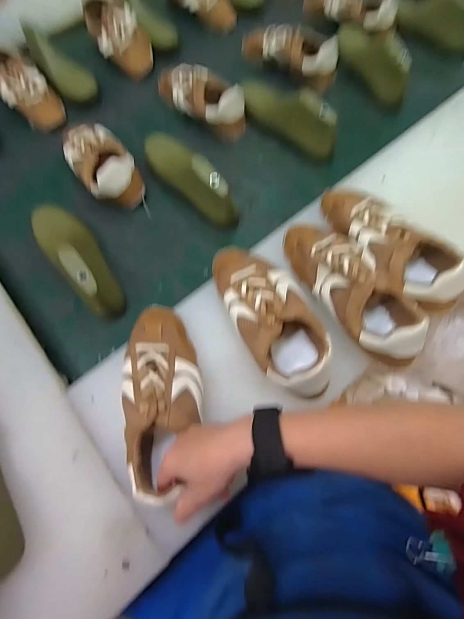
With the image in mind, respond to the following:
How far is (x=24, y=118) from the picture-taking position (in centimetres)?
72.8

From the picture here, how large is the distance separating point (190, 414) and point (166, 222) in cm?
37.3

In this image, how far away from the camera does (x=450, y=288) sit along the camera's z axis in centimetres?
41.3

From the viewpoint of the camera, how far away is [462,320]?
720mm

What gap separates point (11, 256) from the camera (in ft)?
1.901

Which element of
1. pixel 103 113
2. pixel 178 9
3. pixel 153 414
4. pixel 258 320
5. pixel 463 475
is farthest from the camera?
pixel 178 9

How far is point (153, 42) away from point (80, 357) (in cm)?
76.7

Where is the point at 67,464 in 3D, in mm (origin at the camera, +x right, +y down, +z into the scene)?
(-208, 195, 407)

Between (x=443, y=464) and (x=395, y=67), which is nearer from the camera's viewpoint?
(x=443, y=464)

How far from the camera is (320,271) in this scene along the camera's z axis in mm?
453

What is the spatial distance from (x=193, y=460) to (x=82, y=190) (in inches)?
21.71

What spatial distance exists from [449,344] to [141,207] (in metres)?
0.699

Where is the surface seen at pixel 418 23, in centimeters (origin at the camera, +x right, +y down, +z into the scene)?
(43.0, -65.9, 74.6)

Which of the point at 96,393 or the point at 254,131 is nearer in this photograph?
the point at 96,393

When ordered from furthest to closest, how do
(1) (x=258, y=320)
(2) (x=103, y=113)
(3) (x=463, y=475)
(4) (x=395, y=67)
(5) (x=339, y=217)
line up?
1. (2) (x=103, y=113)
2. (4) (x=395, y=67)
3. (5) (x=339, y=217)
4. (1) (x=258, y=320)
5. (3) (x=463, y=475)

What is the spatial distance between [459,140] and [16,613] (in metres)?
0.940

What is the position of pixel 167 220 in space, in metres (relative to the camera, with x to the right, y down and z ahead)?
(-0.121, -0.167, 0.608)

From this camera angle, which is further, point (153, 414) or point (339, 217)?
point (339, 217)

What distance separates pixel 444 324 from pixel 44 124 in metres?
0.982

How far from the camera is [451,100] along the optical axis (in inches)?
25.21

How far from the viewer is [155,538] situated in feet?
1.216

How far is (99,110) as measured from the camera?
73.7 centimetres

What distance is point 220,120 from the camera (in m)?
0.638
